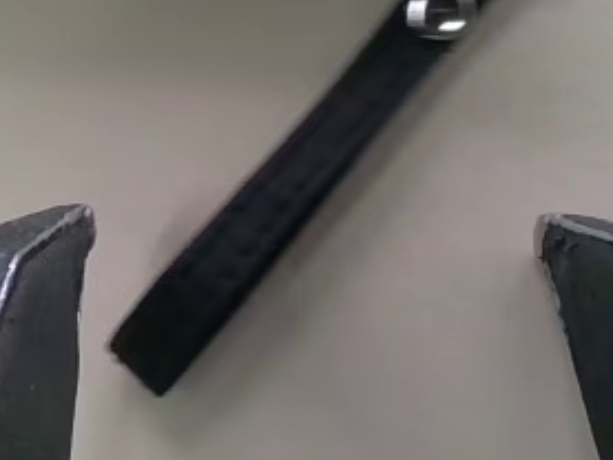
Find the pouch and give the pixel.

I can't see the pouch here.

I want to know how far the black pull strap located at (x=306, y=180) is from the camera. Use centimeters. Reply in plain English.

The black pull strap located at (x=306, y=180) lies at roughly 11.8 cm from the camera.

